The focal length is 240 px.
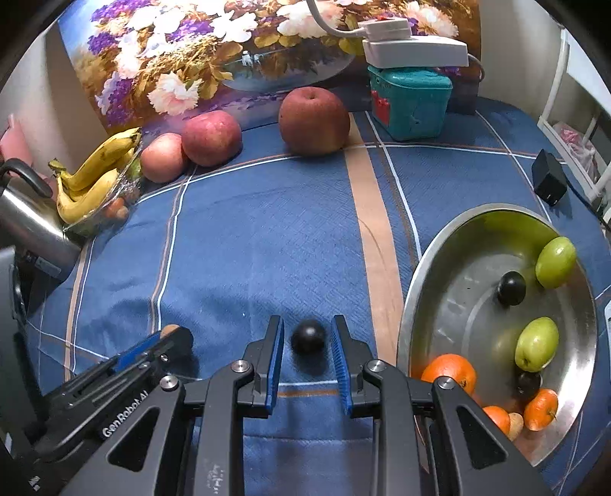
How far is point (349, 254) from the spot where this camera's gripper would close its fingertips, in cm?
7.5

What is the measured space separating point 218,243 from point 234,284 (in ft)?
0.158

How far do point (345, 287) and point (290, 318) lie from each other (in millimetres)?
47

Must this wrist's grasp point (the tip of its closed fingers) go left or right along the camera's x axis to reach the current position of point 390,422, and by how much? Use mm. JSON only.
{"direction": "right", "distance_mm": 23}

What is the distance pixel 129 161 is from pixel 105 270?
15.7cm

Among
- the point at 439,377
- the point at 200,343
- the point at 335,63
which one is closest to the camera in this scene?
the point at 439,377

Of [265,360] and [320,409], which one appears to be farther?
[320,409]

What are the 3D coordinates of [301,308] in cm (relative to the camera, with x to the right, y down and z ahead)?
(-0.2, 3.4, 17.2)

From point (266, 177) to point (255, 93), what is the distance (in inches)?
5.33

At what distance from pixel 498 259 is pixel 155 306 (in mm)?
329

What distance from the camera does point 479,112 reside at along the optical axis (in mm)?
242

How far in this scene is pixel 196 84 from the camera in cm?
22.0

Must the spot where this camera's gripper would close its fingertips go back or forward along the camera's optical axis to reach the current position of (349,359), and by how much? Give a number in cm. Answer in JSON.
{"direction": "back", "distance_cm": 4.5}

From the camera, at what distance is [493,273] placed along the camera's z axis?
155mm

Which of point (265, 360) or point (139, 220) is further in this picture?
point (139, 220)

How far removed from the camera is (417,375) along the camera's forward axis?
0.126 meters

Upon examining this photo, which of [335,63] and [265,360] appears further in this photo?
[335,63]

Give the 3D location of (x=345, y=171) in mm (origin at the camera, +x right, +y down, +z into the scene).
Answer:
(41, -91, 218)

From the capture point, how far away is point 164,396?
58 mm

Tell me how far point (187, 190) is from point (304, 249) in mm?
177

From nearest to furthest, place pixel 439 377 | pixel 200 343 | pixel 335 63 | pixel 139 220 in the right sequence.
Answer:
pixel 439 377, pixel 200 343, pixel 335 63, pixel 139 220

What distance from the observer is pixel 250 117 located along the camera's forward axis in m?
0.273

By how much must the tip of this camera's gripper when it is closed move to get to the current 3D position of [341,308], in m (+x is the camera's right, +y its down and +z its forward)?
(0.026, -0.003, 0.037)

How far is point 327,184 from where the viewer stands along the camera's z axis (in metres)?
0.215

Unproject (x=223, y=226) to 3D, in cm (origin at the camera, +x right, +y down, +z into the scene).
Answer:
(-8.0, -3.5, 21.8)

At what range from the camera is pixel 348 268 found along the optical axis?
17.7 centimetres

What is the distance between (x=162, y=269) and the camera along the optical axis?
0.706 feet
